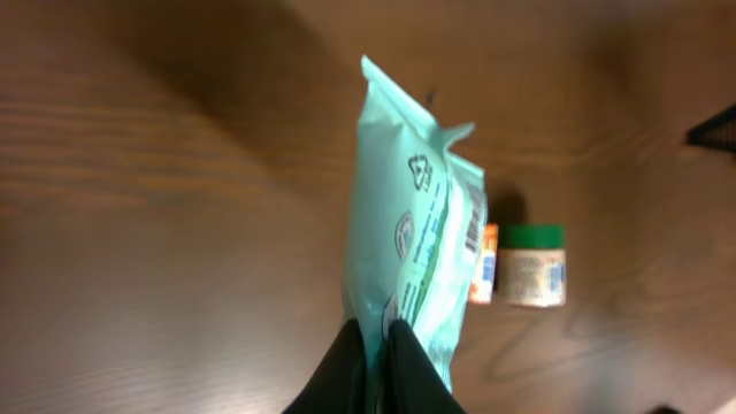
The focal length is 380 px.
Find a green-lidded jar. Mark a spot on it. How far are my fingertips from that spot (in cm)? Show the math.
Where the fingertips would meet: pixel (367, 339), depth: about 9.5 cm
Green-lidded jar: pixel (533, 281), depth: about 36.6 cm
Forward = object depth - fingertip depth = 36.6 - 9.5 = 27.1 cm
Right of the fingertips: about 16.0 cm
Down from the fingertips: about 3.9 cm
Total distance = sqrt(forward^2 + right^2 + down^2) = sqrt(27.1^2 + 16.0^2 + 3.9^2) = 31.7 cm
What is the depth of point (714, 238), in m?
0.649
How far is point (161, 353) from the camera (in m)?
0.274
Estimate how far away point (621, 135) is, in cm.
53.4
